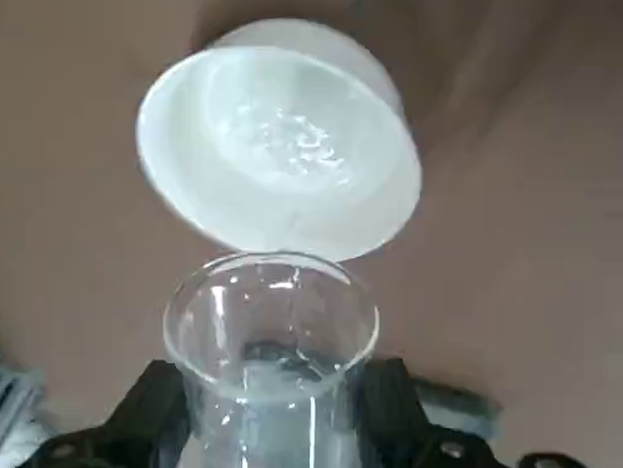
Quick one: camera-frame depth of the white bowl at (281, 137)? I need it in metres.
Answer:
0.224 metres
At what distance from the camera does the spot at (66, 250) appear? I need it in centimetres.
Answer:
36.9 centimetres
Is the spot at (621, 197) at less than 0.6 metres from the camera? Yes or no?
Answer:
Yes
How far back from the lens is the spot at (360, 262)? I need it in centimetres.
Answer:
31.0 centimetres
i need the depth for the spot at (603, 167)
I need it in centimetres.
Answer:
22.2 centimetres
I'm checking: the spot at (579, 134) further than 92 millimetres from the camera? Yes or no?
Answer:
Yes
